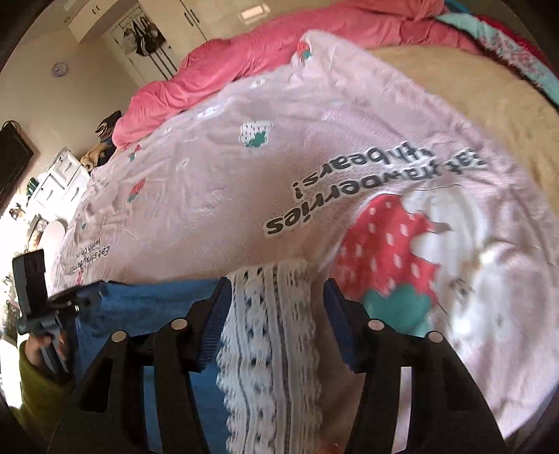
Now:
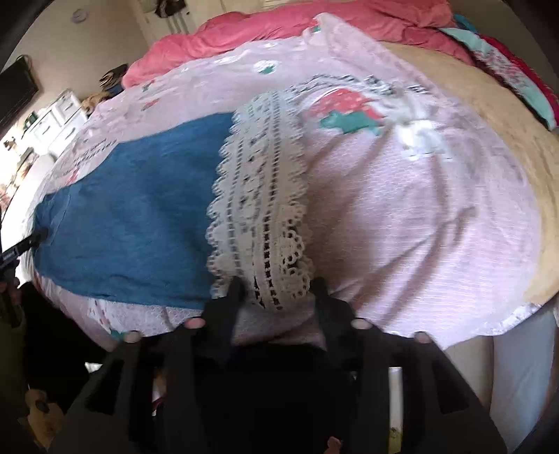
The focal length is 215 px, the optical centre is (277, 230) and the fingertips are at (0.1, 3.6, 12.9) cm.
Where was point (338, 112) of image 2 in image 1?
[376, 292]
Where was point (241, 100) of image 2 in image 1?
[230, 214]
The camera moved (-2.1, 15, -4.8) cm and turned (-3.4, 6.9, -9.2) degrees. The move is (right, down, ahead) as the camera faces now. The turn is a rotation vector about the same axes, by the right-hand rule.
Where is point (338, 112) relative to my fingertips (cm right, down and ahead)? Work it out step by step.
Match in image 1: (376, 292)
Lens distortion: too large to triangulate
Depth ≈ 17.4 cm
Right of the camera ≈ 5.7 cm
Down from the camera ≈ -11.1 cm
Offset = (right, down, depth) - fingertips = (5.7, -11.1, 17.4) - (0.1, 3.6, 12.9) = (5.6, -14.7, 4.5) cm
Would closing now pinch that exact spot? no
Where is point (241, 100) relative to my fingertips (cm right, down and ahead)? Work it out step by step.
Match in image 1: (230, 214)
Lens distortion: too large to triangulate
Depth ≈ 26.7 cm
Right of the camera ≈ -5.2 cm
Down from the camera ≈ -18.8 cm
Offset = (right, down, depth) - fingertips = (-5.2, -18.8, 26.7) - (0.1, 3.6, 12.9) = (-5.3, -22.4, 13.8) cm
Would closing now pinch that exact spot? no
